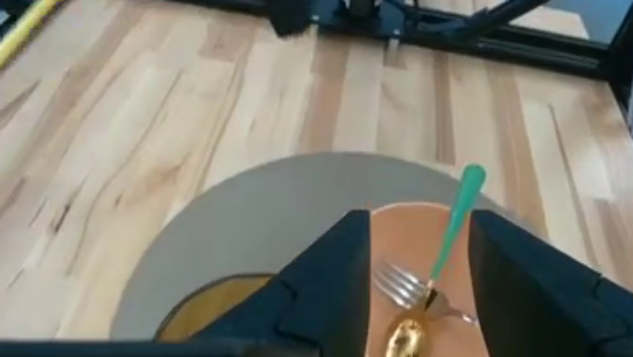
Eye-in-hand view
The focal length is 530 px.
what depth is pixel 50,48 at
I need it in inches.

24.2 inches

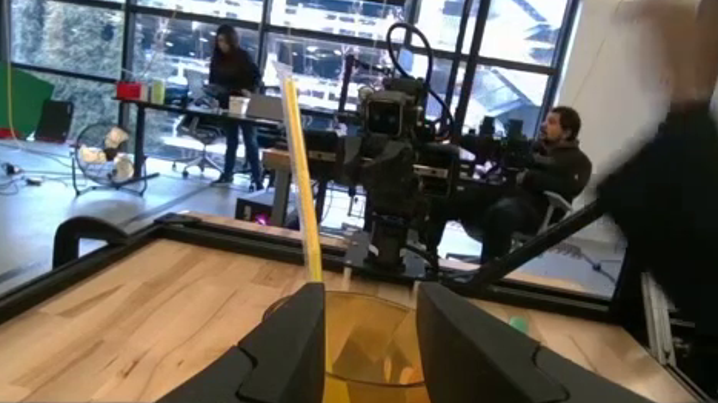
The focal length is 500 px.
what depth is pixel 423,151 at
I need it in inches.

23.5 inches

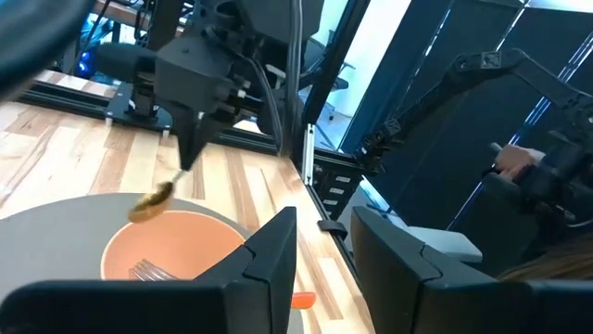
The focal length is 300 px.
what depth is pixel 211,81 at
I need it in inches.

8.8 inches

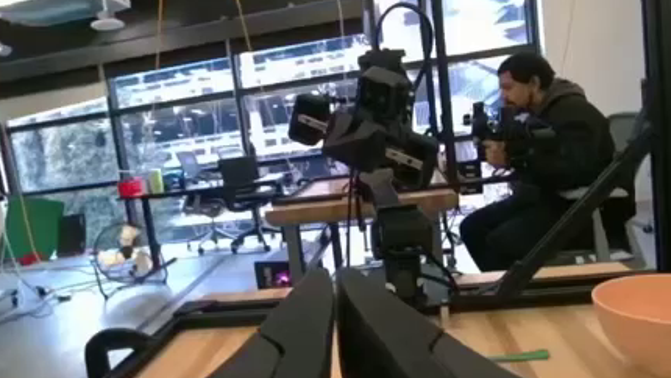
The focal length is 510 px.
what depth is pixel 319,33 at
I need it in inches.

188.1 inches

